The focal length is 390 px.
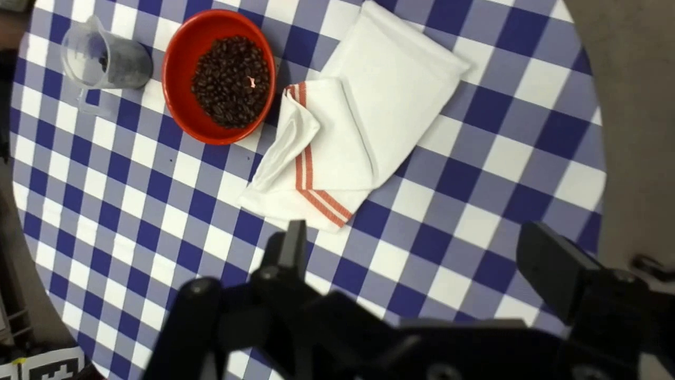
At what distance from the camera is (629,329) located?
89 mm

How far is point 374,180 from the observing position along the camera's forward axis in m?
0.489

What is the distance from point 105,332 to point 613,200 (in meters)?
1.323

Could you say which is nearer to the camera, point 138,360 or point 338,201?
point 338,201

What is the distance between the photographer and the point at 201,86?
1.711ft

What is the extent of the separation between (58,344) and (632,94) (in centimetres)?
238.7

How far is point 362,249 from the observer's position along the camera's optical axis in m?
0.518

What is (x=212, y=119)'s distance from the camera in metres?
0.528

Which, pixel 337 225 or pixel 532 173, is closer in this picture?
pixel 532 173

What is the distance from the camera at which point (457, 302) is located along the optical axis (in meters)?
0.491

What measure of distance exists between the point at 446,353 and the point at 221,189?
0.522 m

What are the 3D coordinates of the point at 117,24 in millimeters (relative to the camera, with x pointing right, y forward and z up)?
(-322, 567, 243)

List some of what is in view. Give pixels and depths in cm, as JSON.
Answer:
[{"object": "towel", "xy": [400, 89], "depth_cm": 46.2}]

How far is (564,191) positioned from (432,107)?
0.576ft

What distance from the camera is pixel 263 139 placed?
0.531 metres

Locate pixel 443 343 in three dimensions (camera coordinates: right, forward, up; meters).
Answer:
(0.024, 0.087, -0.035)

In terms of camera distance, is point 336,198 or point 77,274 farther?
point 77,274

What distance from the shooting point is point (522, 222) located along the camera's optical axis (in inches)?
17.87
